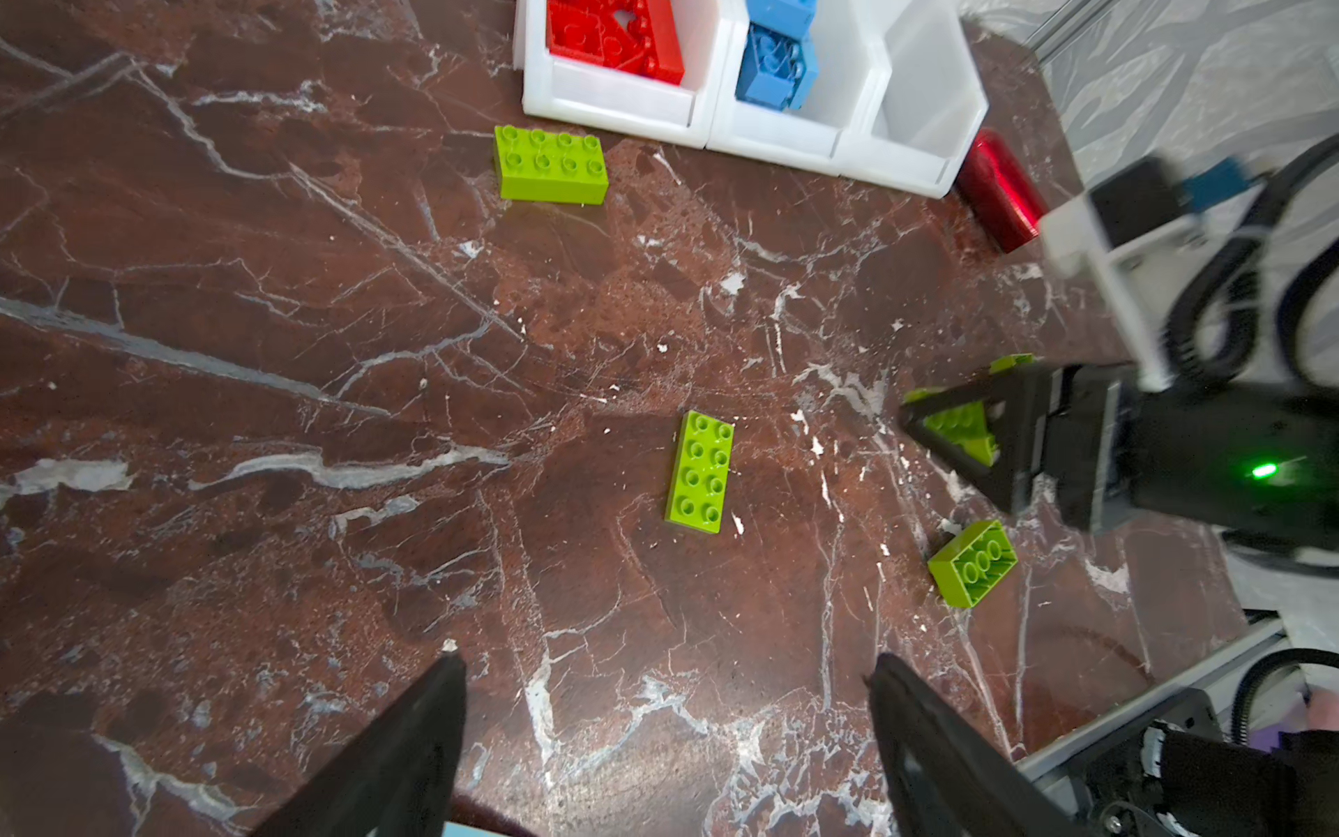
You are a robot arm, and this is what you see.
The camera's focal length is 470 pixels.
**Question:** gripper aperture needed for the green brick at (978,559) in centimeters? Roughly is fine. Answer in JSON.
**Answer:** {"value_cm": 4}

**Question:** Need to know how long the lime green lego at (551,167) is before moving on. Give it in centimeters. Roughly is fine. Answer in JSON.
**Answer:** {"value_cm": 6}

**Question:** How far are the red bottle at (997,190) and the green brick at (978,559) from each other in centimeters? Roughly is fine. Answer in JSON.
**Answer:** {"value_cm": 33}

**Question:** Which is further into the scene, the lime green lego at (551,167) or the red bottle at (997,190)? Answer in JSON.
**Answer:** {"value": "red bottle"}

